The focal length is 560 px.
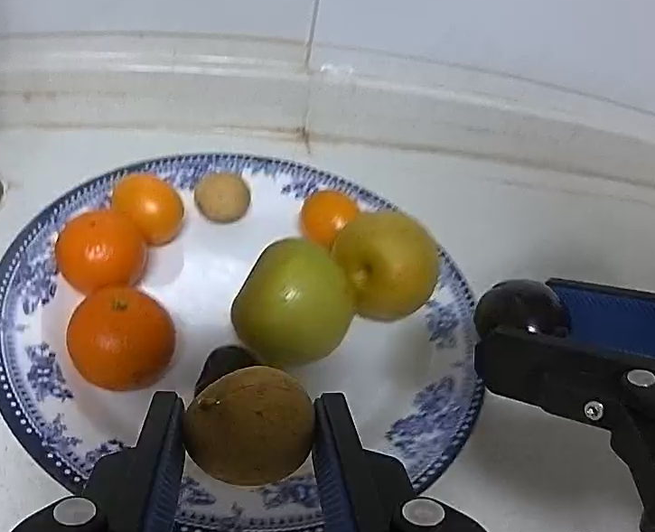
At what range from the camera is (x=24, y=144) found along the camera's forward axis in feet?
1.021

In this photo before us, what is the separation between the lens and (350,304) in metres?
0.216

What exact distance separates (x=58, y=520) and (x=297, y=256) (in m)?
0.145

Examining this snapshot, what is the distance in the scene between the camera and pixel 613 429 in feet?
0.354

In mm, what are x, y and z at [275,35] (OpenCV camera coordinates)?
(-30, -146, 330)

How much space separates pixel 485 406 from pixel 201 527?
0.432 ft

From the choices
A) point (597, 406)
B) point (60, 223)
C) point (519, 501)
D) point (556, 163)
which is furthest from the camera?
point (556, 163)

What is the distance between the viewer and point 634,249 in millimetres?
357

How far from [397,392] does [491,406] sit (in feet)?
0.153

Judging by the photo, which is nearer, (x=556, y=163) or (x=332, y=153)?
(x=332, y=153)

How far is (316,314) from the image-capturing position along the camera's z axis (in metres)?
0.201

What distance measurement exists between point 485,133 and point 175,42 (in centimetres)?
22.3

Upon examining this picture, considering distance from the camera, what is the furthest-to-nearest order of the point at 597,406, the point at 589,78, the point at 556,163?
the point at 556,163 > the point at 589,78 > the point at 597,406

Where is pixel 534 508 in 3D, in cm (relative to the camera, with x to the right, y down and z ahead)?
(8.5, 9.5, 19.6)

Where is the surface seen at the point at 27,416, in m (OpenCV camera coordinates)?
(-0.104, 0.054, 0.169)

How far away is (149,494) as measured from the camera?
80 mm

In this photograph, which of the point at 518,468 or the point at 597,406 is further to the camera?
the point at 518,468

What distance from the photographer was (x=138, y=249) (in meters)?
0.226

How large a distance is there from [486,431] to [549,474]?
3.4 cm

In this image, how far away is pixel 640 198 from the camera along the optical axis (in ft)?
1.373

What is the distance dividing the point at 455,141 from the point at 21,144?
29.7 centimetres

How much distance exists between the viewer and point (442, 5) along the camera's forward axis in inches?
12.94
